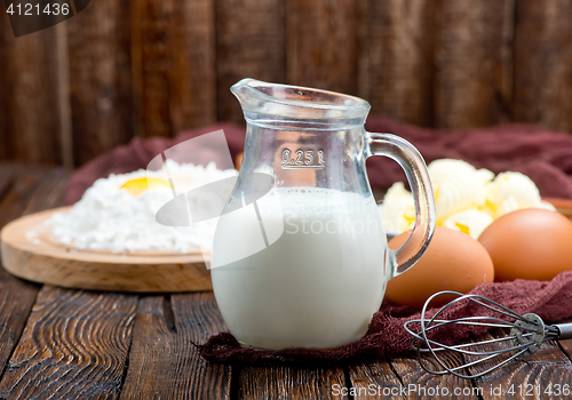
In camera coordinates, the glass jug has a depth of 40.7 centimetres.
The nearer to the camera, of the brown egg seen at (441, 269) and the egg yolk, is the brown egg.
Between the spot at pixel (405, 208) and the glass jug handle seen at (419, 197), the one closer to the camera is the glass jug handle seen at (419, 197).
The picture puts the white milk at a depth of 40.5 centimetres.
Weighing the spot at pixel (503, 197) against the spot at pixel (263, 188) for camera distance, the nearer is the spot at pixel (263, 188).
The picture puts the spot at pixel (90, 292) at a depth of 54.5 centimetres.
